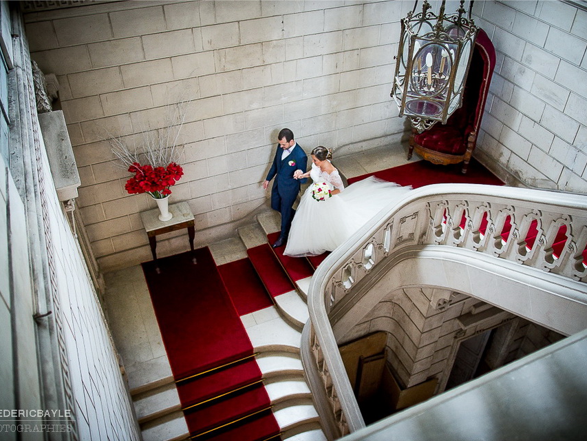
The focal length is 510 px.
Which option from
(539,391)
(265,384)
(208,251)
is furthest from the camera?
(208,251)

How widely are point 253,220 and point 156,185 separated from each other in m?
1.88

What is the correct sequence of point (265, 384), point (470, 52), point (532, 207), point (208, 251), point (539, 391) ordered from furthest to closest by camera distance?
point (208, 251)
point (265, 384)
point (470, 52)
point (532, 207)
point (539, 391)

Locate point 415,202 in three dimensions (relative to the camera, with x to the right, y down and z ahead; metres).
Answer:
(1.25, -0.19, 5.23)

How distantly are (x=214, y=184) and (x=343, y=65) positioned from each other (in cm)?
234

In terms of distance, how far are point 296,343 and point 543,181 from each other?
3.66 meters

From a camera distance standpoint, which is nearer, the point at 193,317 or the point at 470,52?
the point at 470,52

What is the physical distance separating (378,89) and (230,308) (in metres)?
3.68

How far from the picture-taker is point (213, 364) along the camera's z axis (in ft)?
20.1

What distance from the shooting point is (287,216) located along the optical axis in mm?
6936

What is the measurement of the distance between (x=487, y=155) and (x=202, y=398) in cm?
500

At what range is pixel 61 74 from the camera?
17.7 ft

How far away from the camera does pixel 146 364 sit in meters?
6.08

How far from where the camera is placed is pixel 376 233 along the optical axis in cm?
535

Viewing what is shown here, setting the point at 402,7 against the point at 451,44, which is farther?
the point at 402,7

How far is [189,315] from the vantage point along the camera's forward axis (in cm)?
666

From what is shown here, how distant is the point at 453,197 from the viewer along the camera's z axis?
5.00 m

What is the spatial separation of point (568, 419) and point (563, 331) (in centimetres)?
402

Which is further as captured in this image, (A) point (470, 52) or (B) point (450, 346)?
(B) point (450, 346)

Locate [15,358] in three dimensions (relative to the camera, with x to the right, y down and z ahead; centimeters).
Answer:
(-62, 31, 116)

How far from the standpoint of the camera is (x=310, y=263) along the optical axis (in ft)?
22.3

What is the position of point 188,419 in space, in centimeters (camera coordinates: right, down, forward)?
(-119, 227, 586)

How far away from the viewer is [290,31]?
6.19 metres
